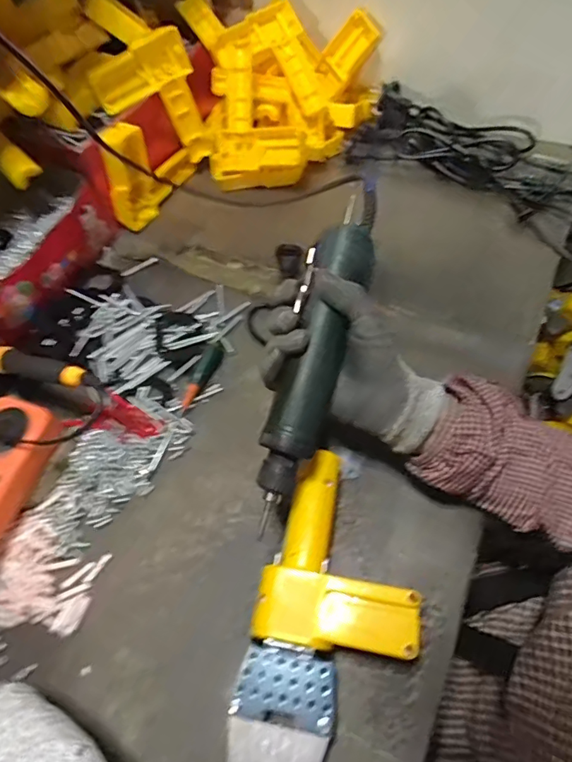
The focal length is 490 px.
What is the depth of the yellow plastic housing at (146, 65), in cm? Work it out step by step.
Edges: (94, 96), (184, 46)
Actual size parallel to the image plane ≈ 12.2 cm
Apparent size = √((184 − 94)² + (96 − 46)²) = 103 px
Depth = focal length × actual size ÷ apparent size = 490 × 12.2 ÷ 103 = 58.0 cm
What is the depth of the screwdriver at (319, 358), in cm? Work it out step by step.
Edges: (372, 182), (285, 515)
Actual size parallel to the image plane ≈ 26.5 cm
Apparent size = √((372 − 285)² + (515 − 182)²) = 344 px
Depth = focal length × actual size ÷ apparent size = 490 × 26.5 ÷ 344 = 37.7 cm
